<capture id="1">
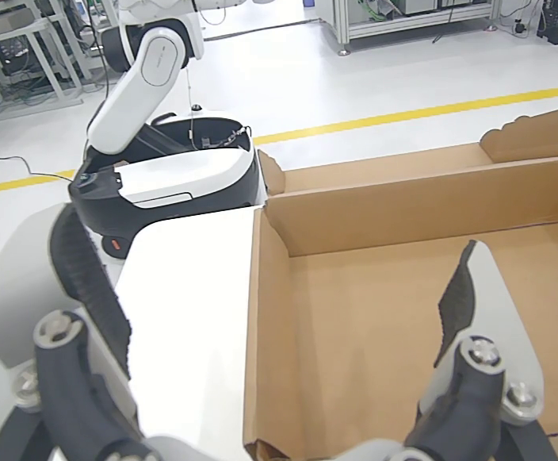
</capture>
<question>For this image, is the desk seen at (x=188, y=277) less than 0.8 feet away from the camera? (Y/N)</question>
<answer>N</answer>
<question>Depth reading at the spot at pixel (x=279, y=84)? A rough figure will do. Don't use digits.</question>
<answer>Nine feet</answer>
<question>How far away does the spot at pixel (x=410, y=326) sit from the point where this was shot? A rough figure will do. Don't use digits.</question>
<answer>One foot</answer>
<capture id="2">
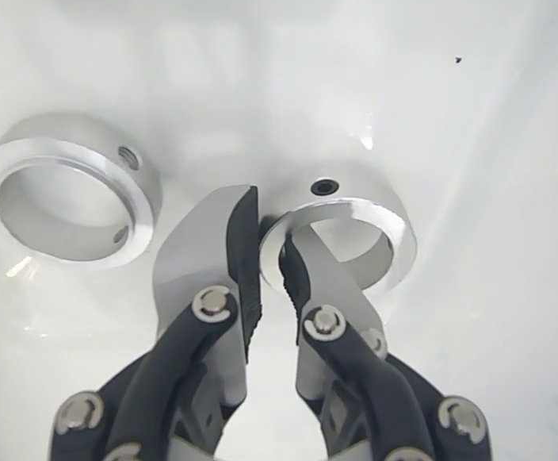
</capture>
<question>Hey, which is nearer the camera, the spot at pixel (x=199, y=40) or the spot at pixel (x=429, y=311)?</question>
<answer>The spot at pixel (x=199, y=40)</answer>
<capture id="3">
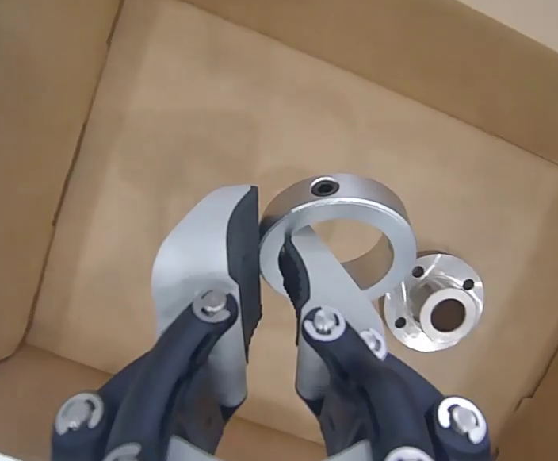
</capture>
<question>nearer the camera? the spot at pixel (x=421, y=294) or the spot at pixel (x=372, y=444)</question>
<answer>The spot at pixel (x=372, y=444)</answer>
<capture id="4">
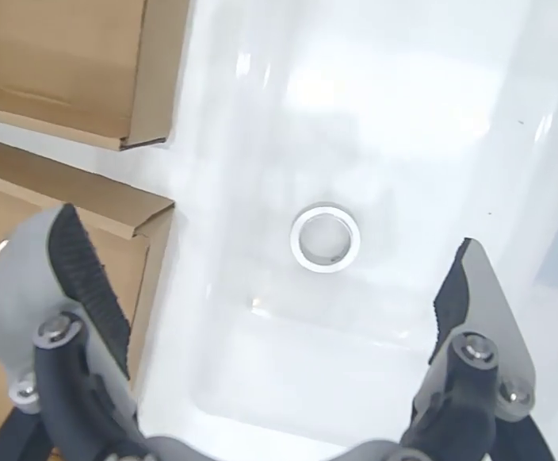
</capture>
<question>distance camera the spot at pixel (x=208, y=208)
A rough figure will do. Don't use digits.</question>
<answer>One foot</answer>
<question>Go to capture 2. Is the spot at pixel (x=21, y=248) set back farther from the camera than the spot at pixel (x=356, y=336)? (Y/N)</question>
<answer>Y</answer>
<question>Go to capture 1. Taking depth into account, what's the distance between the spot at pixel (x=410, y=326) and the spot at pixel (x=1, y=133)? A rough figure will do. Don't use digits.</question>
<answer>Eleven feet</answer>
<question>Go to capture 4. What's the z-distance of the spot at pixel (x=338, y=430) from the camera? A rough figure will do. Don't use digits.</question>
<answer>One foot</answer>
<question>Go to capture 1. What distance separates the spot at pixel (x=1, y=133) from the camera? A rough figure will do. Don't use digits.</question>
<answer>Nine feet</answer>
